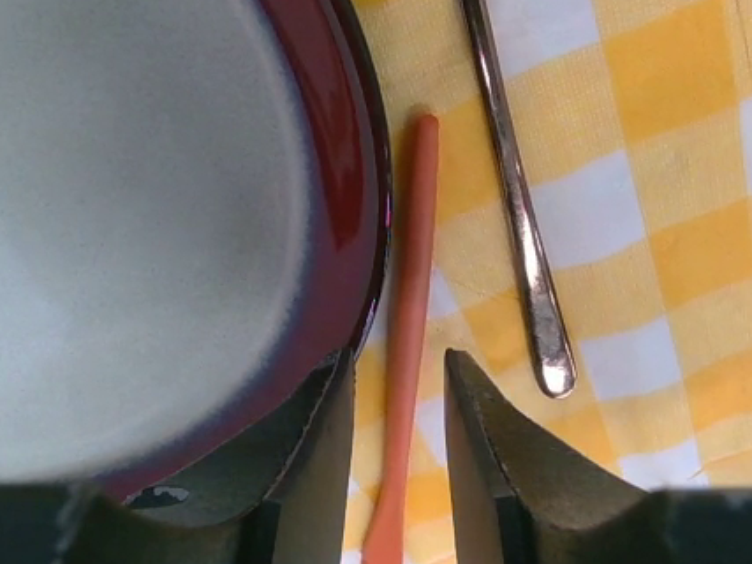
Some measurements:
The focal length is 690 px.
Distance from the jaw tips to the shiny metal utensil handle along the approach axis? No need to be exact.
Something like 0.02 m.

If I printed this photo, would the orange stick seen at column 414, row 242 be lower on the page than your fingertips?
No.

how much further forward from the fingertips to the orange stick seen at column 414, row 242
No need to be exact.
I'd say 0.02 m.

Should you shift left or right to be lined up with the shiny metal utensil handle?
Pretty sure it's right.

